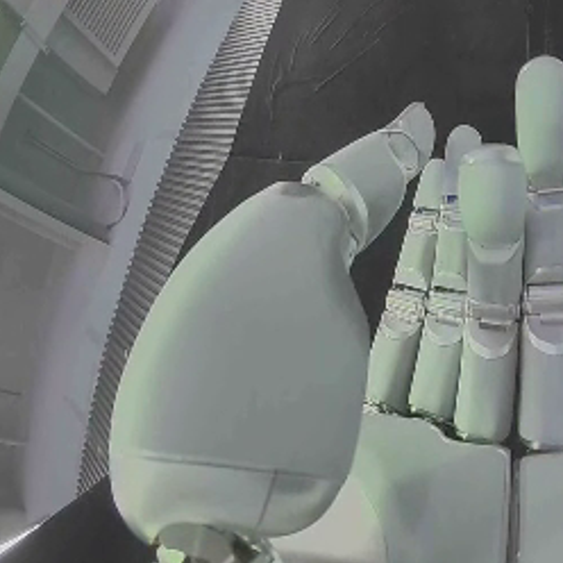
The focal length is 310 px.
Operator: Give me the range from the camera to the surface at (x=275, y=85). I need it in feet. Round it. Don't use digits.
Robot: four feet
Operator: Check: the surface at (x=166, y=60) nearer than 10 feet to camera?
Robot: yes
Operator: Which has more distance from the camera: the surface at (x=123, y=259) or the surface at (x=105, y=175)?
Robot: the surface at (x=105, y=175)
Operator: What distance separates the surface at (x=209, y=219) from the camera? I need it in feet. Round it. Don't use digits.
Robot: four feet
